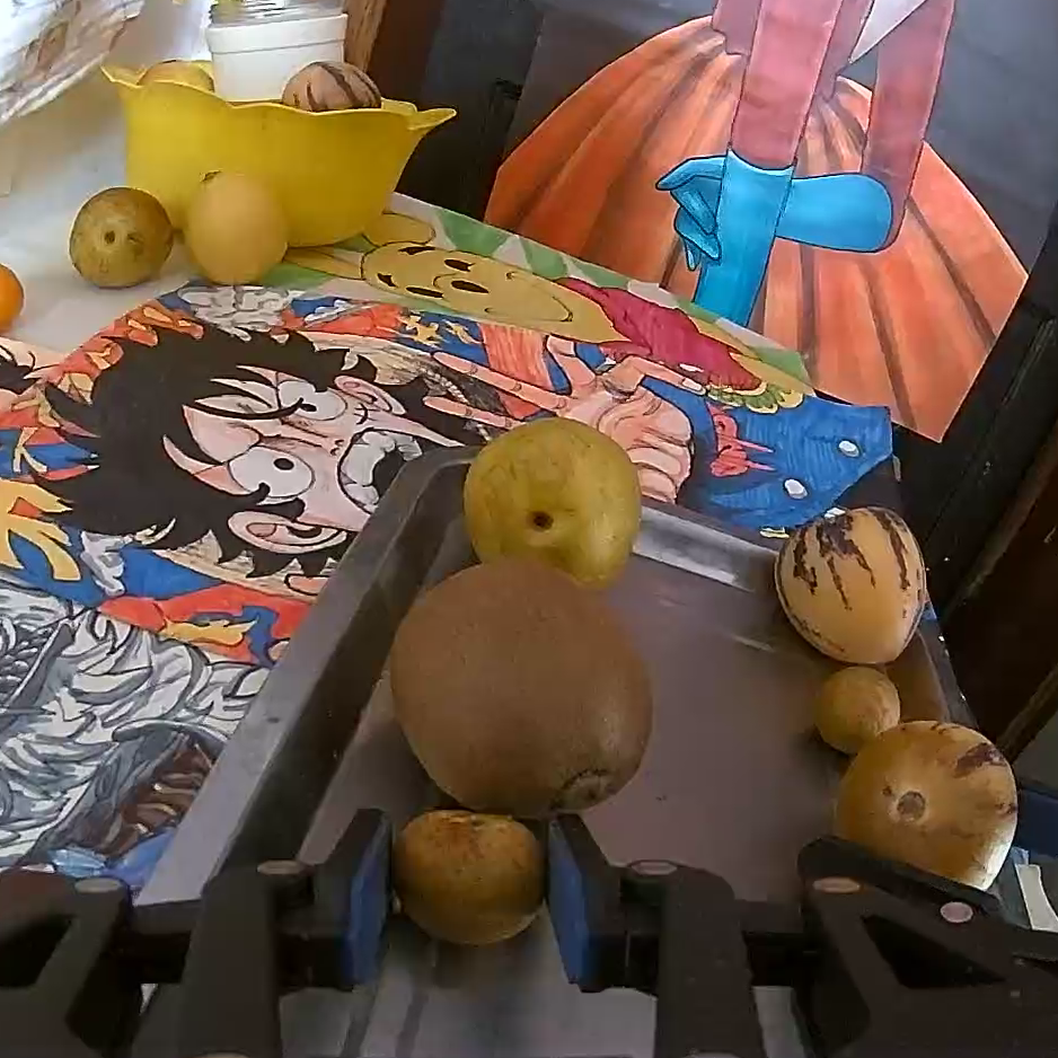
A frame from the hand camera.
If the camera image is displayed rotated a half-turn, which side, right or left, would the white jar be on relative to the kiwi? -> right
Does the kiwi fail to be nearer the lens than the white jar? -> no
If the camera were centred on the white jar and should pan to centre the kiwi, which pan direction would be an error, left or right? -> left
Which of the white jar or the kiwi has the larger y coordinate if y increases upward in the image? -> the white jar
